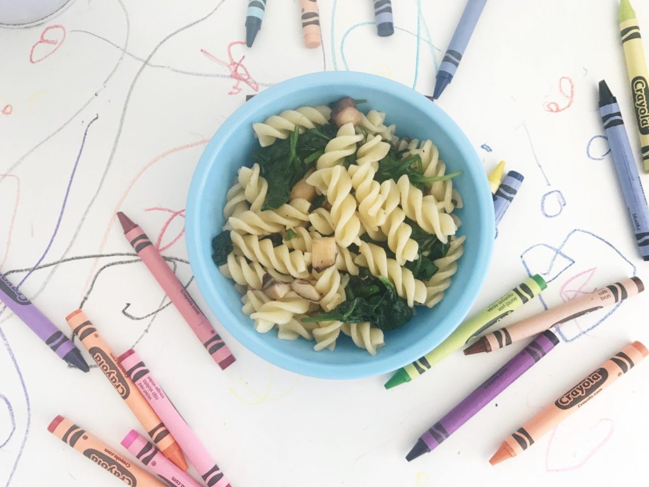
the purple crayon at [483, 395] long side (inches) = 3.6
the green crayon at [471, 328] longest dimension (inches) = 3.6
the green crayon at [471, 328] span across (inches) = 0.3
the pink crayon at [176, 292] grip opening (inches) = 0.3
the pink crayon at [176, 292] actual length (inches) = 3.5
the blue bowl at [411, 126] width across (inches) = 5.3
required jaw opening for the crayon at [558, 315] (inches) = 0.3
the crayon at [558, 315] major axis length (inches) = 3.6
